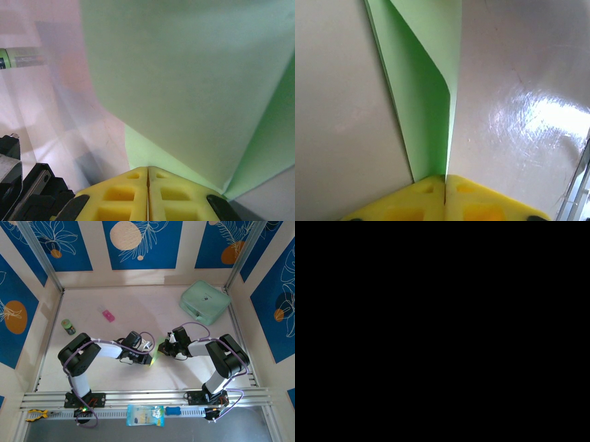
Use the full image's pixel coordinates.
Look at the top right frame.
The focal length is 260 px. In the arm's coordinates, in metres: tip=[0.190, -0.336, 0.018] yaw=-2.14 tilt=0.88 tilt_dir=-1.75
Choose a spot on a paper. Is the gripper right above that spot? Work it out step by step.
Paper: pixel (420, 66)
Spot straight below the gripper: (437, 186)
Error right in the picture ≈ -0.009 m
Error up in the picture ≈ 0.044 m
Picture right, in the arm's axes = (cos(yaw), sin(yaw)) = (cos(-2.14), sin(-2.14)) = (-0.539, -0.842)
Picture up, in the arm's axes = (-sin(yaw), cos(yaw)) = (0.842, -0.539)
Move = error right · picture right + error up · picture up = -0.009 · (-0.539, -0.842) + 0.044 · (0.842, -0.539) = (0.042, -0.016) m
New position = tip + move = (0.190, -0.336) + (0.042, -0.016) = (0.232, -0.352) m
Length of the move = √(0.042² + (-0.016)²) = 0.045 m
Lined up (within 0.02 m)? 0.045 ≥ 0.02, so no
